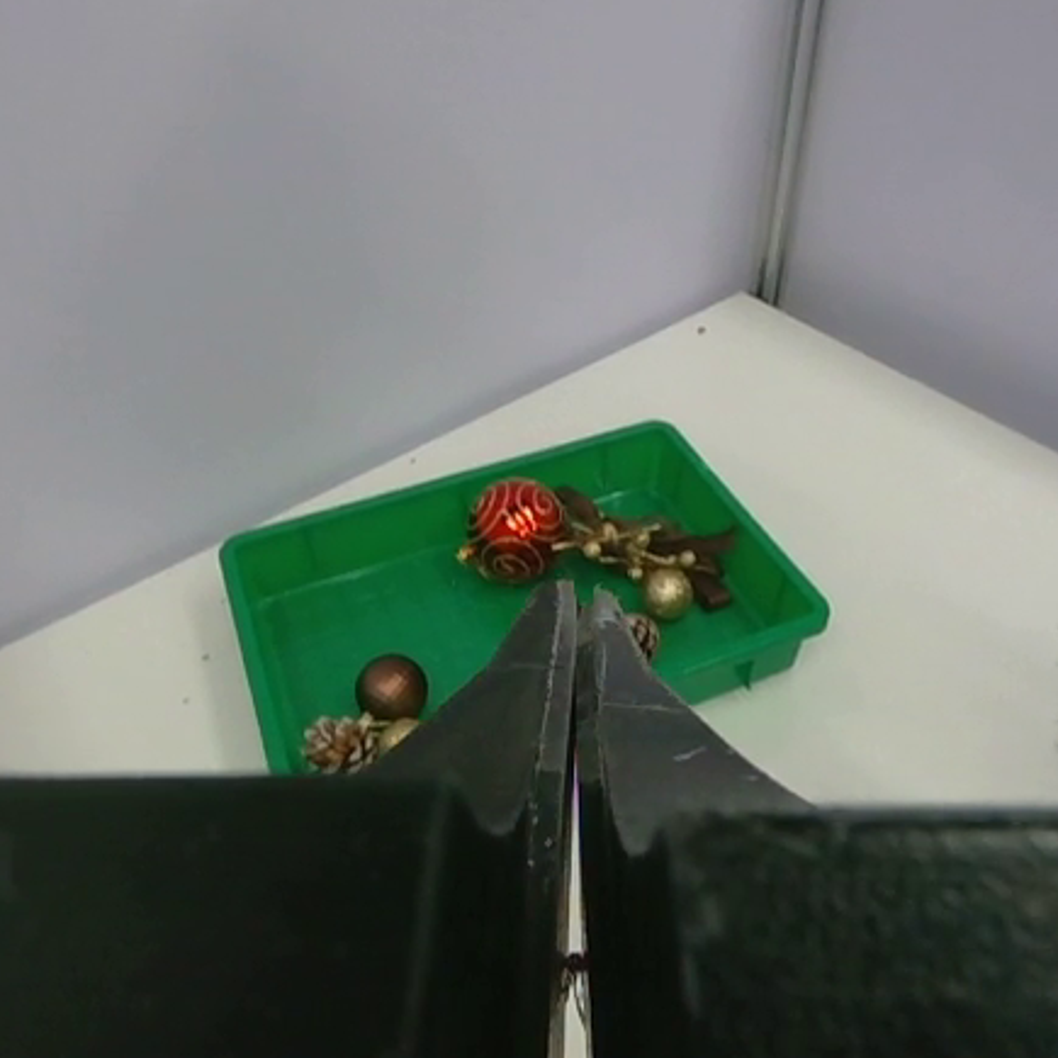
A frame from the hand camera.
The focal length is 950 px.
Query: Which side of the tray located at [341, 587] do I nudge, left or right, so it ends up closer to the middle of the image?
Result: left
Query: Poking the tray located at [341, 587] so it moves away from the image's vertical centre line: left or right side?
Result: right
